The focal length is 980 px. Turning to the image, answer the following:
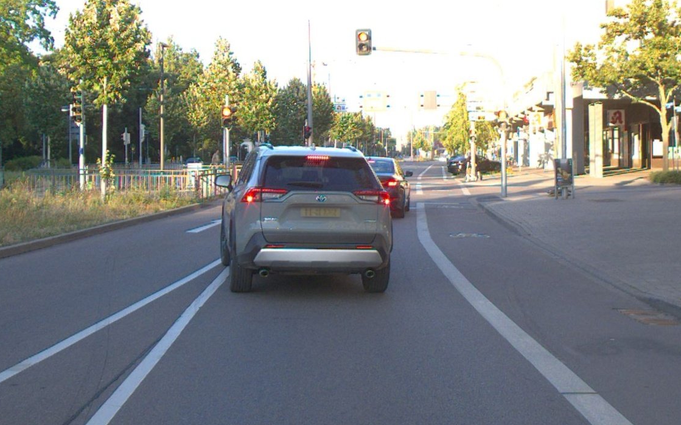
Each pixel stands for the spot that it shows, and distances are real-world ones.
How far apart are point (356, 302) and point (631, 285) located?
12.2 ft

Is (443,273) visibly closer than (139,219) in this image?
Yes

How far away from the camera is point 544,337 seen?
8942 mm

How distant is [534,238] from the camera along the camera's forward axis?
18.8 metres

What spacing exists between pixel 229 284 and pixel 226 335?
11.9 ft

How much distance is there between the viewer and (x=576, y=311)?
10.6m

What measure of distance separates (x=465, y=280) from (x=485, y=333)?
4.05 meters

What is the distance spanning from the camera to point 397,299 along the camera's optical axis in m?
11.3

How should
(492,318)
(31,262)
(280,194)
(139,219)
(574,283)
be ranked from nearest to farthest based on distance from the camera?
(492,318)
(280,194)
(574,283)
(31,262)
(139,219)

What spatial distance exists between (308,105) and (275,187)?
201 feet

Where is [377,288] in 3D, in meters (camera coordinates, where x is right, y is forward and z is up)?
(0.42, 11.35, -0.83)

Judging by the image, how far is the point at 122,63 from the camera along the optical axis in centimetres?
2586

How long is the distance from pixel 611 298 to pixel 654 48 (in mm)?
44350

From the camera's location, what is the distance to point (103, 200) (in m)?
25.2

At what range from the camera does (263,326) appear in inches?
369

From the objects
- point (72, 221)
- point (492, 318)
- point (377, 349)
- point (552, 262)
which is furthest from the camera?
point (72, 221)

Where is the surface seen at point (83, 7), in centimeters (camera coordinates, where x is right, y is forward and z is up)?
(-672, 2558, 510)

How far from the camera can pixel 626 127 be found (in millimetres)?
74232

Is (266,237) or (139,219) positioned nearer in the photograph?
(266,237)

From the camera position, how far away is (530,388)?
22.5ft

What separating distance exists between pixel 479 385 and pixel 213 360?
211cm

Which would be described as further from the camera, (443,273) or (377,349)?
(443,273)

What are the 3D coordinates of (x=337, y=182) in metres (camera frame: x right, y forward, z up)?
(-0.03, 10.67, 0.32)
